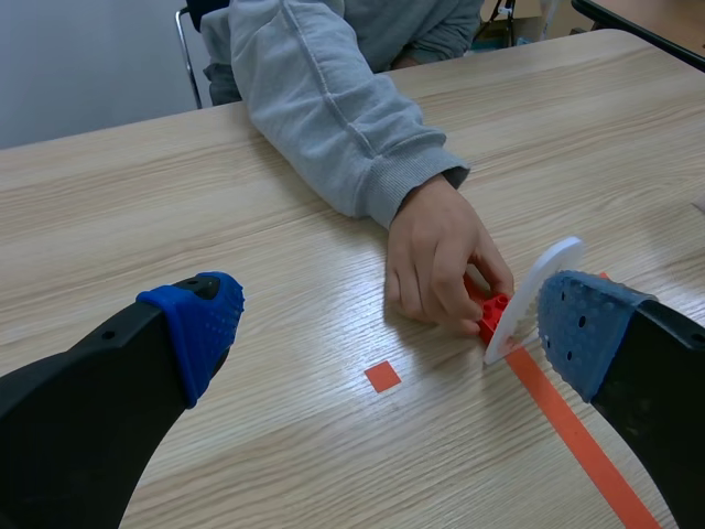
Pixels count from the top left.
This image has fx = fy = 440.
Question: Of pixel (x=61, y=230) and pixel (x=494, y=175), which one is farther from the camera?
A. pixel (x=61, y=230)
B. pixel (x=494, y=175)
Answer: B

Question: Tell me the distance from the viewpoint to pixel (x=684, y=152).
A. 9.9 inches
B. 19.5 inches
Answer: B

Question: Give me the range from the camera to pixel (x=419, y=392).
A. 69.5 inches
B. 21.7 inches
C. 38.8 inches
D. 12.1 inches
Answer: D

Question: Which one is deeper in the image, pixel (x=582, y=266) or pixel (x=530, y=379)?
A. pixel (x=530, y=379)
B. pixel (x=582, y=266)
Answer: B

Question: At what distance from the camera does pixel (x=161, y=503) appear?
A. 10.3 inches
B. 20.0 inches
C. 5.3 inches
D. 38.9 inches
Answer: A

Question: Between pixel (x=419, y=392) and pixel (x=161, y=503), what's the distance?
A. 3.5 inches
B. 7.0 inches
C. 1.7 inches
Answer: B

